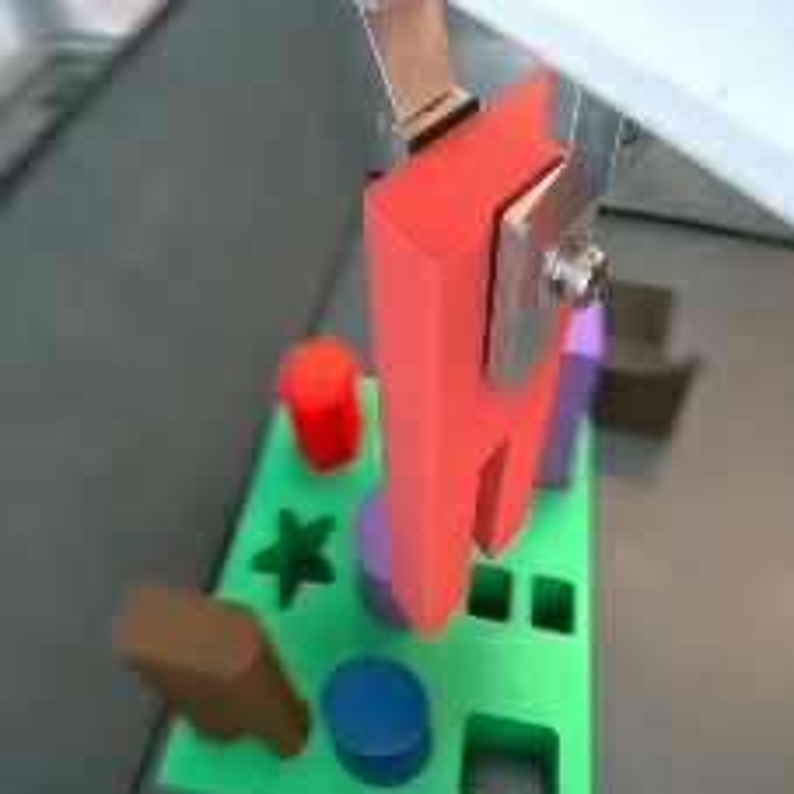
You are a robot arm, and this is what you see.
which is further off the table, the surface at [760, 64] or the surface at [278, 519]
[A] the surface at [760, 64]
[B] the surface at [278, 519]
[A]
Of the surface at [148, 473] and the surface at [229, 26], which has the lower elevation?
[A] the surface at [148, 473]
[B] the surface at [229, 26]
[A]
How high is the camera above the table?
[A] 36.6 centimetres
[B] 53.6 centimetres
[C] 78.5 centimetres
[A]
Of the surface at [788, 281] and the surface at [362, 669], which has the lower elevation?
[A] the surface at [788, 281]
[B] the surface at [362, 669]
[A]
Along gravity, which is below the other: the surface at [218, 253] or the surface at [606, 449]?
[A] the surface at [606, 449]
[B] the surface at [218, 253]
[A]
